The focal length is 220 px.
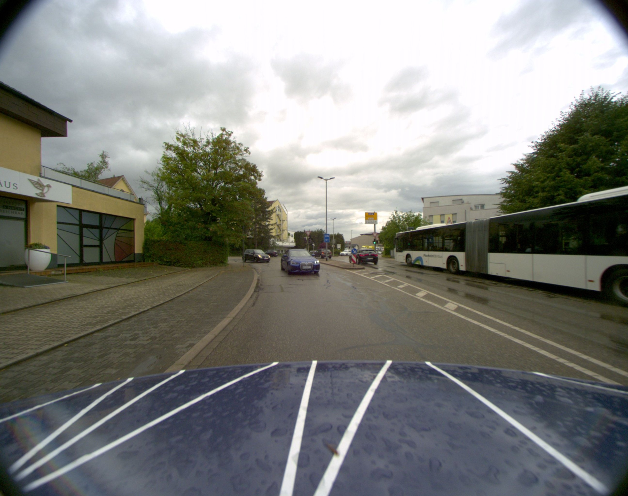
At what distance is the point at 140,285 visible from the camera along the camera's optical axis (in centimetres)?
927

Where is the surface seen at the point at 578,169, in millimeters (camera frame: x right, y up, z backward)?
(12584, 3845, -10531)

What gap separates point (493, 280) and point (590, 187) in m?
5.94

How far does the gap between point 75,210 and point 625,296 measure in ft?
66.1

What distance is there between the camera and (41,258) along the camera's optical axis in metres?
8.71

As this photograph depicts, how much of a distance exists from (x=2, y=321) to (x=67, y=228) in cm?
821

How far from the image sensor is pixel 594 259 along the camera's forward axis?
5783 millimetres

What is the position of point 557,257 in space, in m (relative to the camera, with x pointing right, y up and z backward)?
(7.37, -0.22, -6.70)

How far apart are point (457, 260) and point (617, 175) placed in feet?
24.6

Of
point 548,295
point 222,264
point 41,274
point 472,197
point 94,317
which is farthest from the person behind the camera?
point 472,197

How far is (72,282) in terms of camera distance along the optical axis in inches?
336

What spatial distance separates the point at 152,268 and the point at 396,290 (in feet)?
47.3

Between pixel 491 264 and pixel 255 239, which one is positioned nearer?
pixel 491 264

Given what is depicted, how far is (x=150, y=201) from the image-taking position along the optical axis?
20163 mm

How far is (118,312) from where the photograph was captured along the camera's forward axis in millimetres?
5571

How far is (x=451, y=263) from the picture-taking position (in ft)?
39.2

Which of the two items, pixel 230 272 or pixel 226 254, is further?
pixel 226 254

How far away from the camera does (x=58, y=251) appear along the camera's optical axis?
10.2 meters

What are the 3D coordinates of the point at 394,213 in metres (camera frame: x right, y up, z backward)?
(11.55, 5.39, -32.26)

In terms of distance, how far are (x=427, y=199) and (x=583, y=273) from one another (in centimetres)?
4528

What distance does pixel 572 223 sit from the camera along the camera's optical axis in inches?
324

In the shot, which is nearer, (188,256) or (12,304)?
(12,304)

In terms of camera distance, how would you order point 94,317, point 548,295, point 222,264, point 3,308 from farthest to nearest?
point 222,264
point 548,295
point 3,308
point 94,317
